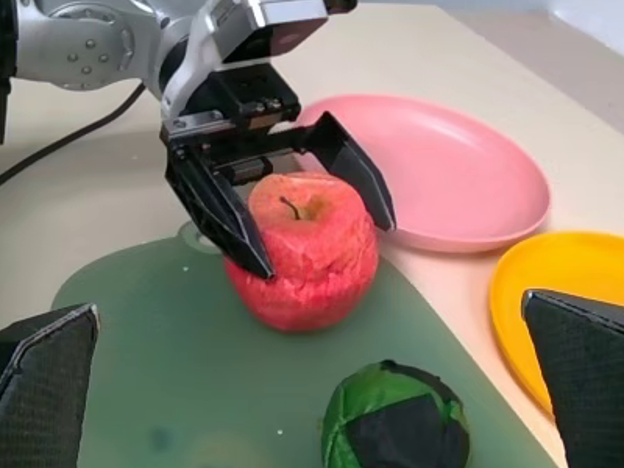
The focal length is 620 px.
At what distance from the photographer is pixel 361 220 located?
30.1 cm

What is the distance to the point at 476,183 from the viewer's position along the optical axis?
1.584 ft

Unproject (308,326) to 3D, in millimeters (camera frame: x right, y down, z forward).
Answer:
(-2, 46, 304)

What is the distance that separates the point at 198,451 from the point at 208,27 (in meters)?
0.189

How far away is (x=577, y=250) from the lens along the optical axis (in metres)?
0.432

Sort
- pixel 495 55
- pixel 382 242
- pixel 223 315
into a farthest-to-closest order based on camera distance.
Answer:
pixel 495 55, pixel 382 242, pixel 223 315

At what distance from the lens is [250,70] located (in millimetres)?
312

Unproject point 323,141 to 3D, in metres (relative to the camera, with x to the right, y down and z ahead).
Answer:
(0.006, -0.052, 0.357)

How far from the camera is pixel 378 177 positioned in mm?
342

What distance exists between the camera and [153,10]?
31.1 centimetres

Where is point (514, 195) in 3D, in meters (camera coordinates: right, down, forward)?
(0.149, -0.028, 0.478)

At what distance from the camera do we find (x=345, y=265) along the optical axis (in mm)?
290

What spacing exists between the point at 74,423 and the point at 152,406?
0.200 metres

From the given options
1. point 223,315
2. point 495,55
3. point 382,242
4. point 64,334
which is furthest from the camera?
point 495,55

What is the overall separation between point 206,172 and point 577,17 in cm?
72.3

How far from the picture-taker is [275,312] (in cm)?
29.0

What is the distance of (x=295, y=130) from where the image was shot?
350mm

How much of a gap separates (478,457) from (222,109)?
0.205m

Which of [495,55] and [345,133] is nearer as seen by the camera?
[345,133]

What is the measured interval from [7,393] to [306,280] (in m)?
0.220

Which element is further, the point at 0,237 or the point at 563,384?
the point at 0,237

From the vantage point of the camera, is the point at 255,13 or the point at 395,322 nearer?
the point at 255,13

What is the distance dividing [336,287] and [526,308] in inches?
7.44
